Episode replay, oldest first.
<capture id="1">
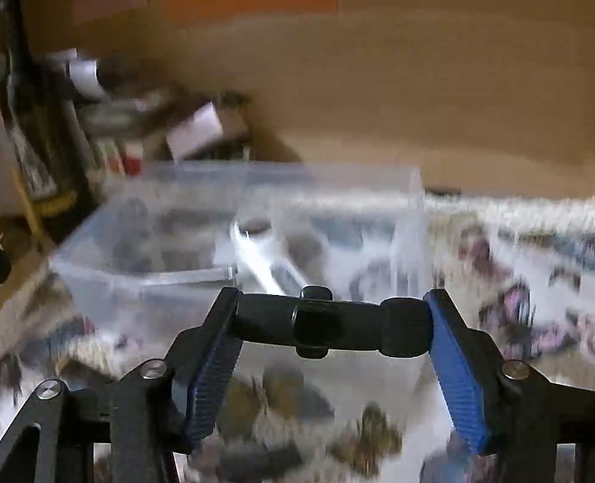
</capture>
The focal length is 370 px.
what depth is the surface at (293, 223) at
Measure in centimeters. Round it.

37 centimetres.

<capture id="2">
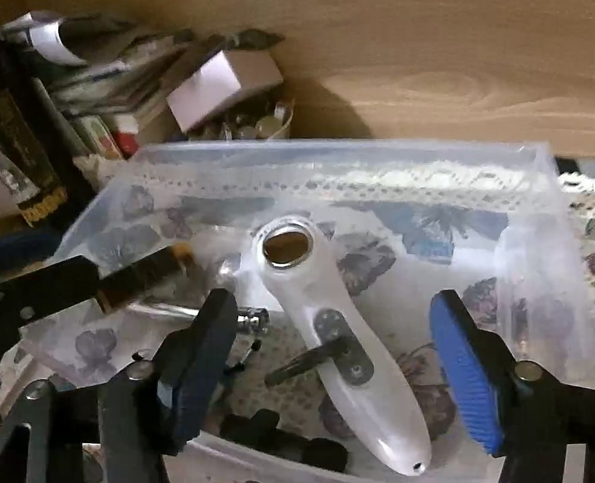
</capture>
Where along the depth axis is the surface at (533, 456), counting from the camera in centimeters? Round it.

5 centimetres.

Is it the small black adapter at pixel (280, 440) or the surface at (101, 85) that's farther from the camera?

The surface at (101, 85).

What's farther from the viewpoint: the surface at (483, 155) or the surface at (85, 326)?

The surface at (85, 326).

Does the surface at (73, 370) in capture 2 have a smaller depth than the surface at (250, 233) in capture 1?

Yes.

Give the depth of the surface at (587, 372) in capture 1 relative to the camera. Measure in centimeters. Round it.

19 centimetres.

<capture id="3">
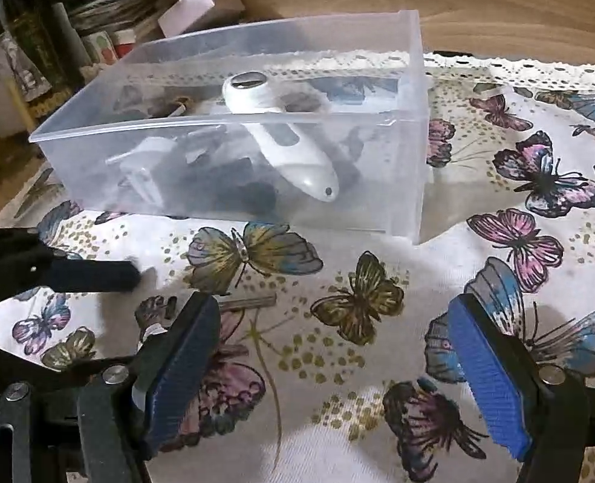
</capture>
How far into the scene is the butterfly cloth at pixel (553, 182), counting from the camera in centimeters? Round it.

19 centimetres.

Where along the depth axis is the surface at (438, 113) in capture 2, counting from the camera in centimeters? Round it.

28 centimetres.

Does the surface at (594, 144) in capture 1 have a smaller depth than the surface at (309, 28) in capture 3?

No.

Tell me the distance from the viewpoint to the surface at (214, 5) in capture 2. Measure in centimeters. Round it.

28 centimetres.

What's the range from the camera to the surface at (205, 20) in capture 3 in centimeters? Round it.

33 centimetres.

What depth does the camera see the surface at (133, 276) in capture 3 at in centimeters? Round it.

20 centimetres.

